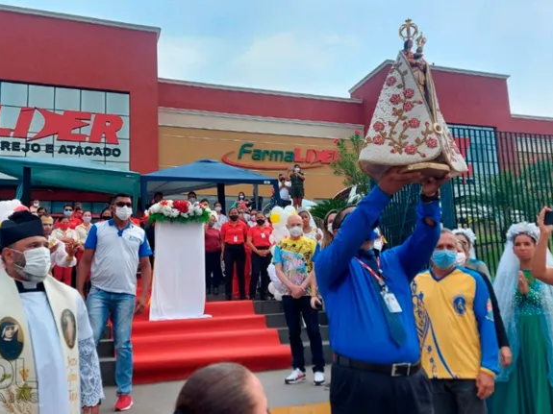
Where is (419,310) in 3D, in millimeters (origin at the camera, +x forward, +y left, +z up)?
(3515, -1027, -746)

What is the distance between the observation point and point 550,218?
3.46 metres

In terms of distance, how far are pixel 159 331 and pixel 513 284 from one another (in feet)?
15.3

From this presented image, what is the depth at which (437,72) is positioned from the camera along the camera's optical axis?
82.5 ft

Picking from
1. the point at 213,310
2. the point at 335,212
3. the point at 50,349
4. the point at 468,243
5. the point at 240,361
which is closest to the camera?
the point at 50,349

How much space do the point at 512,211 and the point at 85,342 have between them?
23.6 ft

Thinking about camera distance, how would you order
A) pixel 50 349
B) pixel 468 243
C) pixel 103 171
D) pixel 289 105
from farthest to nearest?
pixel 289 105, pixel 103 171, pixel 468 243, pixel 50 349

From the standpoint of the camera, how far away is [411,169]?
2.30 m

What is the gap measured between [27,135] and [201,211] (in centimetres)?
1443

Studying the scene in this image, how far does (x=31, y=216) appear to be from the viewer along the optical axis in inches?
109

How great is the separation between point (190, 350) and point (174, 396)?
1076mm

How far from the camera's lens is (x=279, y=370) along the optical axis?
6545 mm

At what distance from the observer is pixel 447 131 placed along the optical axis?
2.50m

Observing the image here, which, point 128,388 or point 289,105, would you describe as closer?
point 128,388

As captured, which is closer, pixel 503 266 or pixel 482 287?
pixel 482 287

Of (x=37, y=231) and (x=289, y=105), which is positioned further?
(x=289, y=105)

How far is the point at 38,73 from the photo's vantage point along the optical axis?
18.8 metres

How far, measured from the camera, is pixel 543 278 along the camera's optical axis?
142 inches

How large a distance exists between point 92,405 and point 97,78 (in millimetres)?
19237

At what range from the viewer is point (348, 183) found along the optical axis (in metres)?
21.0

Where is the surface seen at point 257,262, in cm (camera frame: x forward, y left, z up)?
(887, 36, -102)

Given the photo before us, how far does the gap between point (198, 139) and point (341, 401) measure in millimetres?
20303

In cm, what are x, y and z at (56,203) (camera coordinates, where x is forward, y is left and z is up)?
(1872, 867, 15)
